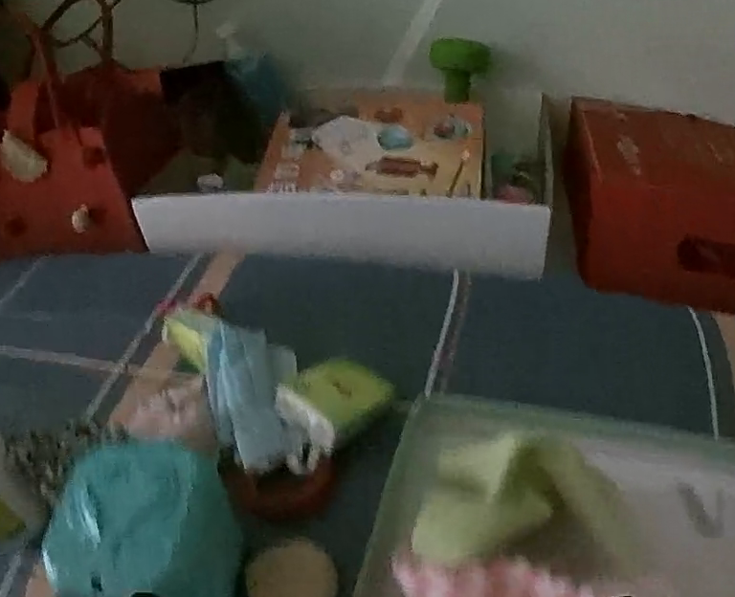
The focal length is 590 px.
Question: The plaid-covered table at pixel column 559, row 337 is how far from pixel column 415, row 255? Tell me briefly.
Answer: Roughly 0.163 m.

Question: Checking: how far is pixel column 116, row 222 from my camera right now? Tell me briefly.
Answer: I'd estimate 0.602 m.

Question: Tell which is farther away: pixel column 432, row 231 or the plaid-covered table at pixel column 559, row 337. Tell me briefly.
Answer: Pixel column 432, row 231 lies farther out.

Question: Estimate the camera's range to pixel column 511, row 359. Tell me briefly.
Answer: Pixel column 511, row 359 sits about 0.404 m away.

